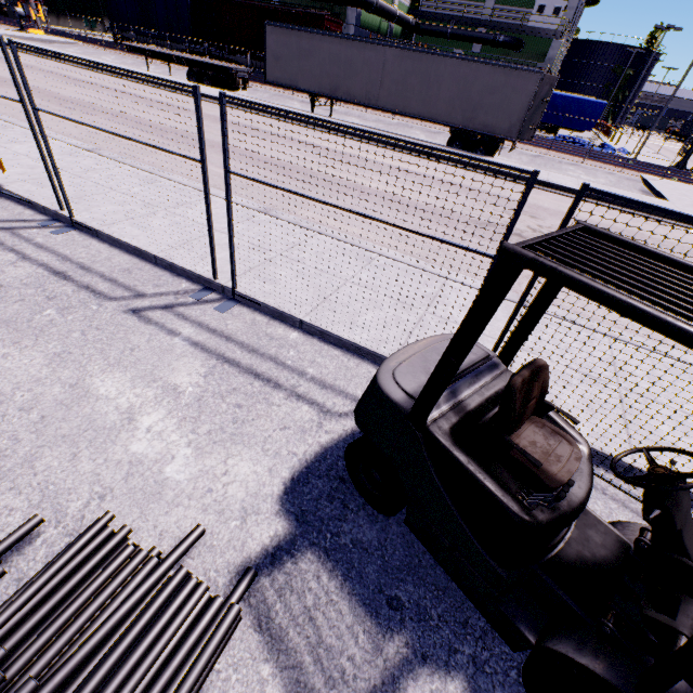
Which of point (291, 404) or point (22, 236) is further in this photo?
point (22, 236)

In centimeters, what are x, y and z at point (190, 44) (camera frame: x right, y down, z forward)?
(-1473, -2839, 3262)

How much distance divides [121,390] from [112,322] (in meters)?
1.14

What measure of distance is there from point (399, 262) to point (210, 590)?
16.9ft

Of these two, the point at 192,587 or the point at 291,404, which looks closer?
the point at 192,587

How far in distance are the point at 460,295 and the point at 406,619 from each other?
4.34 m

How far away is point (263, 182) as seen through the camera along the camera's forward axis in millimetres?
3551

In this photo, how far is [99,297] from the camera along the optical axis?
428cm

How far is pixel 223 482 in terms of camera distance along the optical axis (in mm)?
2738

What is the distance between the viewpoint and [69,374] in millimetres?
3320

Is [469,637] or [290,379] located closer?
[469,637]

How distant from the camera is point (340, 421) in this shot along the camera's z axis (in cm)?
337

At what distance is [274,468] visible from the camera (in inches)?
114

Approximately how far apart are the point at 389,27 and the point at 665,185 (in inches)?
1268

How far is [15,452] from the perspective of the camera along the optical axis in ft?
8.78

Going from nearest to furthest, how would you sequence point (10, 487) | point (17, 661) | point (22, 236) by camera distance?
1. point (17, 661)
2. point (10, 487)
3. point (22, 236)

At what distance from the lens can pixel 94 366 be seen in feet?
11.3

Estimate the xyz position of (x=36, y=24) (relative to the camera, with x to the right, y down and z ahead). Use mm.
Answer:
(-29321, -30447, 32750)

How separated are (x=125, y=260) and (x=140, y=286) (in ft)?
2.58

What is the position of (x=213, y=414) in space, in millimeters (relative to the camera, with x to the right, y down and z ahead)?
(-1231, 628, 3215)

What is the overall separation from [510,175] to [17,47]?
32717mm

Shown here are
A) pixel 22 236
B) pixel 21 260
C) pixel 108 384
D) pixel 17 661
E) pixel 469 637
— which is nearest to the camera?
pixel 17 661

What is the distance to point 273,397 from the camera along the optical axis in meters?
3.47
